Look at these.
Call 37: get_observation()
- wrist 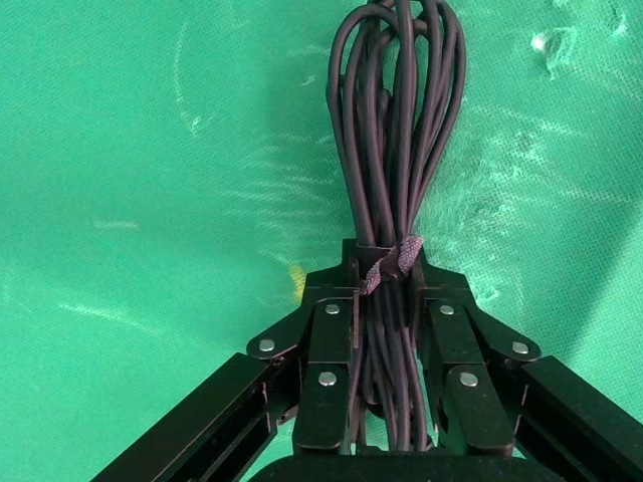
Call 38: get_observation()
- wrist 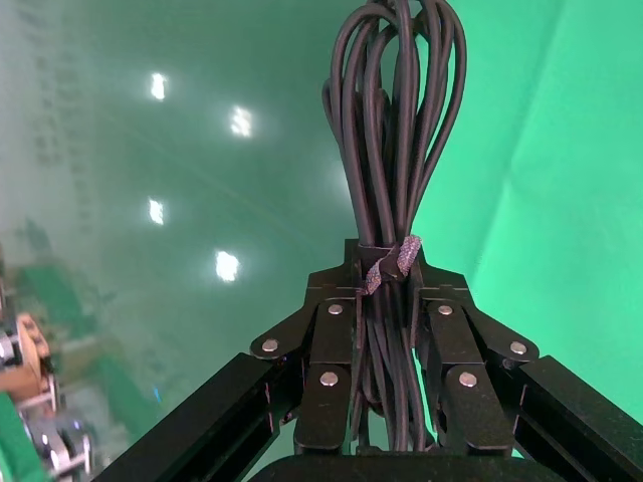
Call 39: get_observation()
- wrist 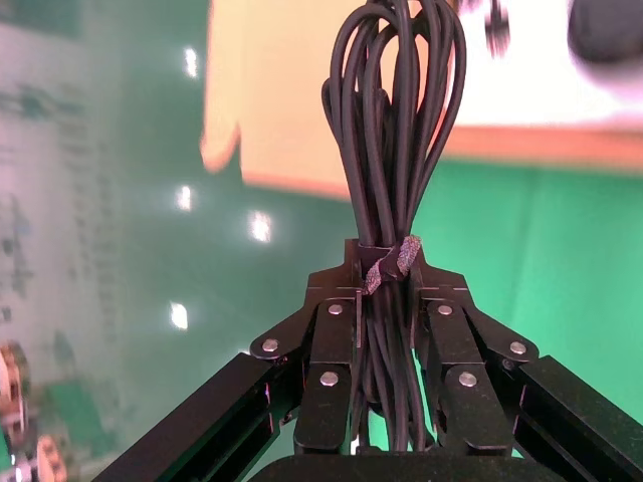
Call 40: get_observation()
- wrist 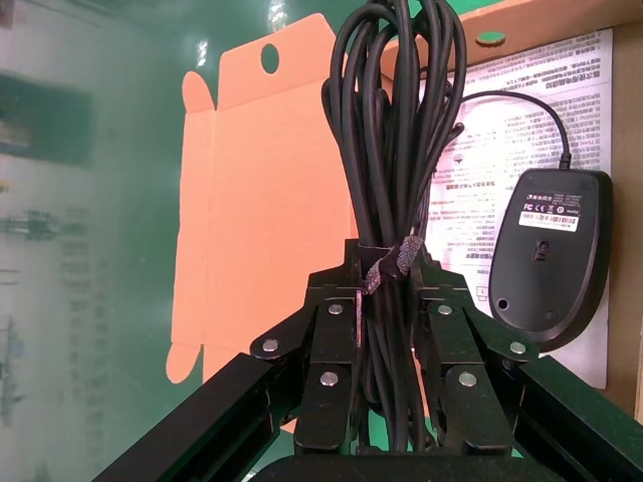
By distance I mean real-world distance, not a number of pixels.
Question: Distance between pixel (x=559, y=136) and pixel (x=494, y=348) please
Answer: 15.9 cm

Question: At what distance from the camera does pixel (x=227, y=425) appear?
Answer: 9.2 cm

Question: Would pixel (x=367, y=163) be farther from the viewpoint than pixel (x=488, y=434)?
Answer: yes

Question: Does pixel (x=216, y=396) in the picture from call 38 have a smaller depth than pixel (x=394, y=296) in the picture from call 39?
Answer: yes

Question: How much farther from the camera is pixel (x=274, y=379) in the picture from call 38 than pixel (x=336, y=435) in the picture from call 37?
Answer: 2.3 cm

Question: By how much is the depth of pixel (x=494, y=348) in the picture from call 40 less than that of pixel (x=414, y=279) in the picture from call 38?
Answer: 3.4 cm

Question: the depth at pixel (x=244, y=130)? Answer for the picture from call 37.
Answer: 17.4 cm

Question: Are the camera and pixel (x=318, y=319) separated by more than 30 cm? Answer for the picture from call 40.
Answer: no

